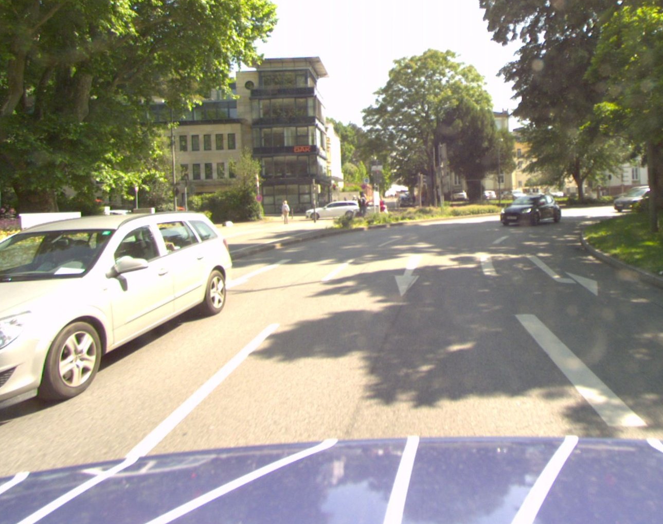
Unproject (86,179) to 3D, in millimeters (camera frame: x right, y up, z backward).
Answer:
(-12484, 4445, -26955)

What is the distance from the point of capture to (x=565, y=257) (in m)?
11.3

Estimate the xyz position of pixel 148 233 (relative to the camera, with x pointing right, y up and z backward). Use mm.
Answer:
(-2049, 365, -5928)

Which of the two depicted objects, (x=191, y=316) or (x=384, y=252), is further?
(x=384, y=252)

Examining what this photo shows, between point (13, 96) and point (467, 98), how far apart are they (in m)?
42.7

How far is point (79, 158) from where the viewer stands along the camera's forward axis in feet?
83.7

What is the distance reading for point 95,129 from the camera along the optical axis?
25361 millimetres

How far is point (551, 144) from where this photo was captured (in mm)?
40522

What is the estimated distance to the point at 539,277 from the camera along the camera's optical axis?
8792 mm

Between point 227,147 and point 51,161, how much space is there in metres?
32.8

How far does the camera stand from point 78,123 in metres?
25.4

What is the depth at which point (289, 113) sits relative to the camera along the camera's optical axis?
60.5m

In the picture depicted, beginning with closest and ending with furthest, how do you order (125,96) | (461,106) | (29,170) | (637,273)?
(637,273) → (29,170) → (125,96) → (461,106)

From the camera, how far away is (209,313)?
690 cm

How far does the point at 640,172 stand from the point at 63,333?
69532 mm

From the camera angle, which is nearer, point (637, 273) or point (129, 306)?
point (129, 306)

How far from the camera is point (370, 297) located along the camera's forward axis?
7944mm

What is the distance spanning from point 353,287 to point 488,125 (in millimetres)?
45191

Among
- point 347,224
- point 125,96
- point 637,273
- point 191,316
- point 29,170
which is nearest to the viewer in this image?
point 191,316

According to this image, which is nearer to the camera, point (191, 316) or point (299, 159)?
point (191, 316)

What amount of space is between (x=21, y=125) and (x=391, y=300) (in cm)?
2913

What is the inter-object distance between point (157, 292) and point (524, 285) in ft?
19.6

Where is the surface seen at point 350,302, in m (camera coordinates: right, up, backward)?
(0.37, -0.63, -7.70)
